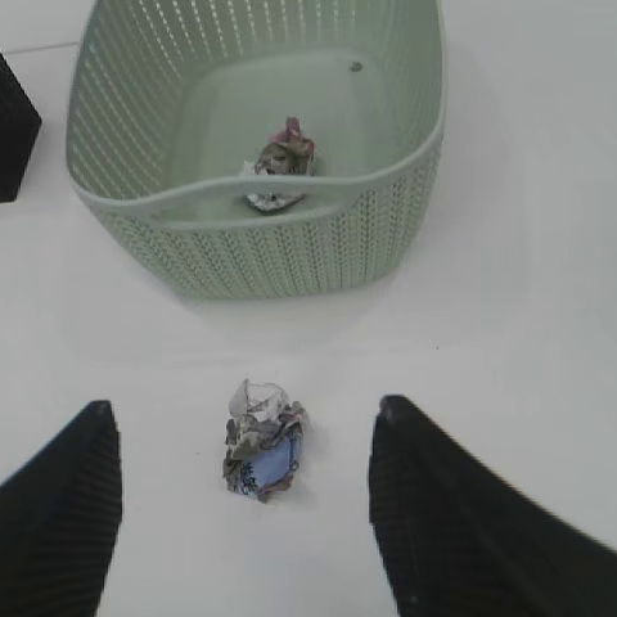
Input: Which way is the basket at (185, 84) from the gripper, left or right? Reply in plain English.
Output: Horizontally, the basket at (185, 84) is offset from the gripper to the left.
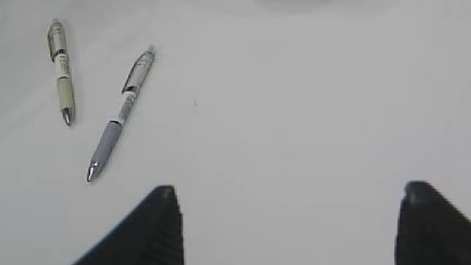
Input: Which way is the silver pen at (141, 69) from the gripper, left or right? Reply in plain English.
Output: Horizontally, the silver pen at (141, 69) is offset from the gripper to the left.
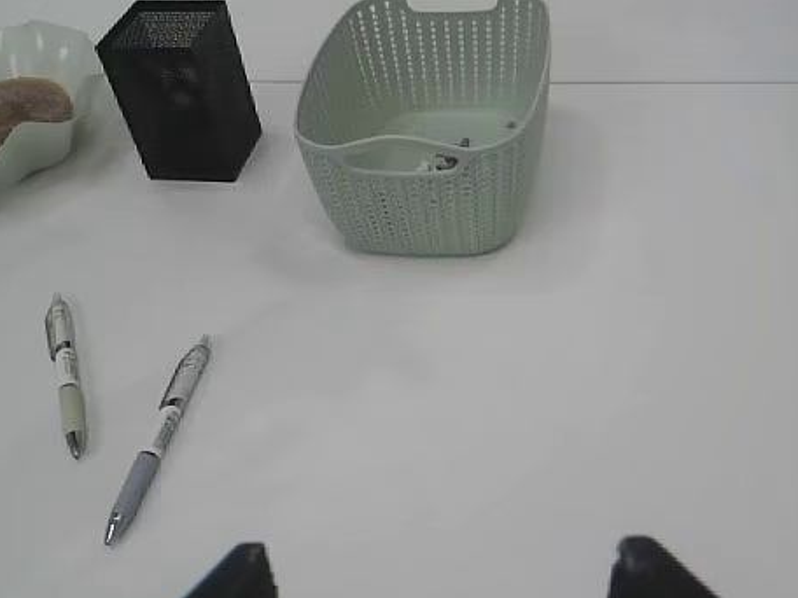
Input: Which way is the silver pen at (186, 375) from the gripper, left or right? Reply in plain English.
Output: Horizontally, the silver pen at (186, 375) is offset from the gripper to the left.
